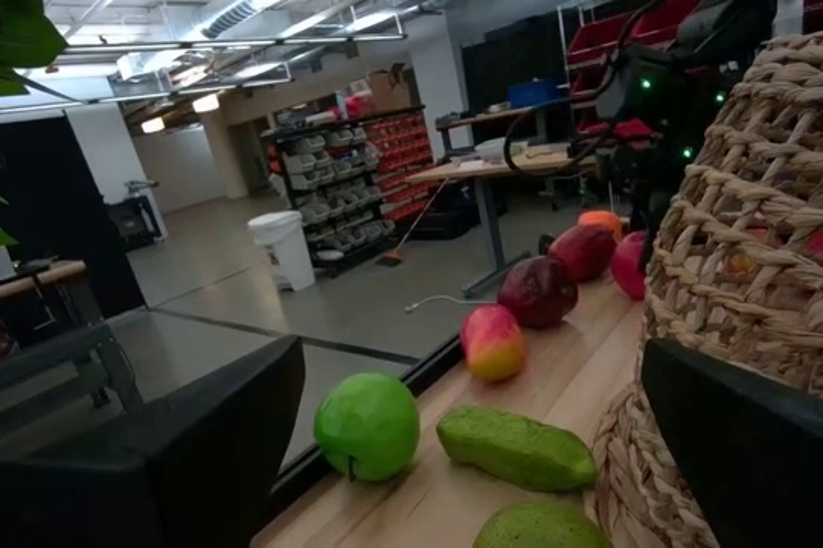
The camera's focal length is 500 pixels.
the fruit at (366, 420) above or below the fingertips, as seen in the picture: below
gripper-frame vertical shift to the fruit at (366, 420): down: 16.9cm
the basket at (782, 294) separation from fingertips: 13.6cm
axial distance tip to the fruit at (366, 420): 21.1cm
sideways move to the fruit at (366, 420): left: 6.5cm
